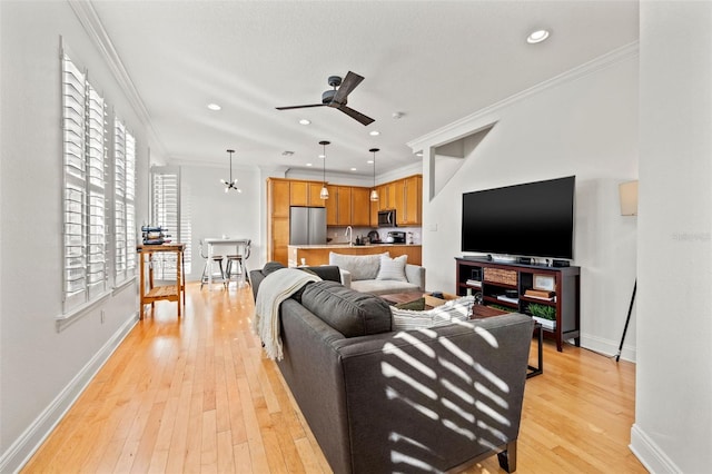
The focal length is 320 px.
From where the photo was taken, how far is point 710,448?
119cm

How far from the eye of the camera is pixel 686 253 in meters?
1.35

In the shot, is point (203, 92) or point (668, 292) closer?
point (668, 292)

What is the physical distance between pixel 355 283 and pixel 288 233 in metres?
3.36

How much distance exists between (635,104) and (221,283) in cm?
709

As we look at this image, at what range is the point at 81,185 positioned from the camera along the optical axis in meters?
2.33

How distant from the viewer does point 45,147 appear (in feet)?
6.04

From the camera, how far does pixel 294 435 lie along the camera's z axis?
1.78 m

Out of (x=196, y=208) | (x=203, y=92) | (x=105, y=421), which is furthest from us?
(x=196, y=208)

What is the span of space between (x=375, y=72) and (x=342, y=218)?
4966mm

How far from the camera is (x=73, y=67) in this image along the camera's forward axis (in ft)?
7.24

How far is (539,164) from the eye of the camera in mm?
3535

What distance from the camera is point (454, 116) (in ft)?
14.2

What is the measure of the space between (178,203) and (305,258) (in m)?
2.21

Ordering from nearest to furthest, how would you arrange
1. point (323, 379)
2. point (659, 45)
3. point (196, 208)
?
1. point (323, 379)
2. point (659, 45)
3. point (196, 208)

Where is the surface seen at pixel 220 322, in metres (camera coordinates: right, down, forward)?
(-1.72, 1.08, 4.00)

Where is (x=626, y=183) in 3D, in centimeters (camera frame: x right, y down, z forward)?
(235, -47, 274)

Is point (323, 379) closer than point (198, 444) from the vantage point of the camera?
Yes

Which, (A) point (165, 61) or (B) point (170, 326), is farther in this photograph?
(B) point (170, 326)

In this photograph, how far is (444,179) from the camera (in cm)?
577

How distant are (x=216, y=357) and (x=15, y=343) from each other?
152 cm

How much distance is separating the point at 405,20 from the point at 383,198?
5522mm

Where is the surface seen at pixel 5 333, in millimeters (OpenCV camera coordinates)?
(-1639, 449, 1473)
